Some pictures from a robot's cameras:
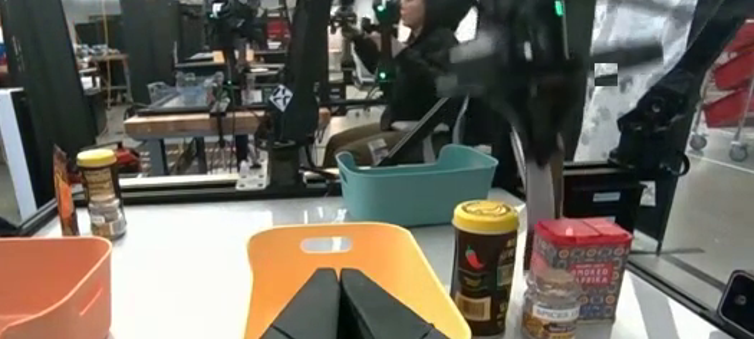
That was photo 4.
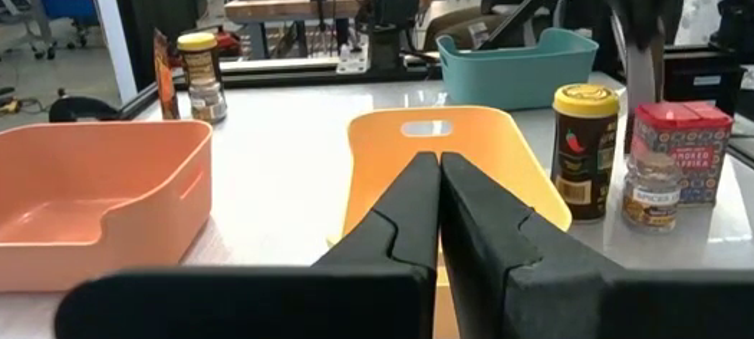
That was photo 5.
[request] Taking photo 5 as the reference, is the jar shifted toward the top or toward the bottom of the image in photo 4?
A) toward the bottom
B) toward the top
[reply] A)
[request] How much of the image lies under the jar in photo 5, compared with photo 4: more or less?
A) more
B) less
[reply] A)
